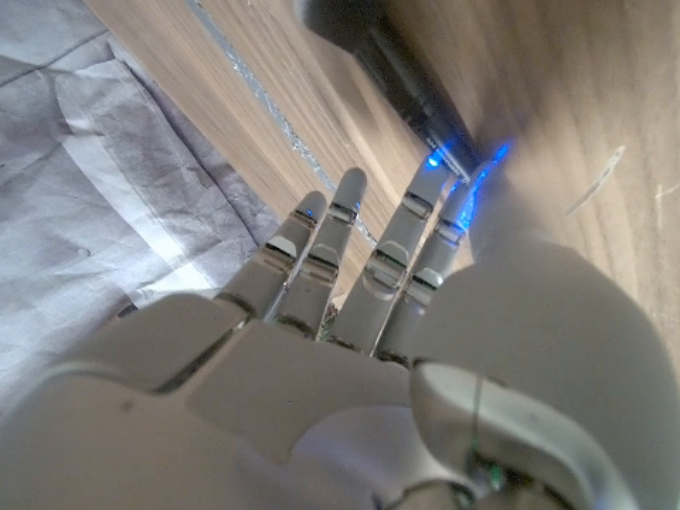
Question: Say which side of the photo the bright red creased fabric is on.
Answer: Left side, but it's grey, not red.

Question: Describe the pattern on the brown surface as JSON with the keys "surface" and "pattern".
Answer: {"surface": "brown surface", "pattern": "wood grain"}

Question: How far is the spot at (x=395, y=68) from where the picture was taken?
Answer: 12.1 cm

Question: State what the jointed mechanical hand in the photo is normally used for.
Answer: It is normally used for grasping and handling objects.

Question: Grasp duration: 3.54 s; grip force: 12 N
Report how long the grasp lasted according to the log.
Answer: The grasp lasted 3.54 s.

Question: From the camera's point of view, is the point at (x=339, y=115) more than 30 cm away? (yes/no)
Answer: no

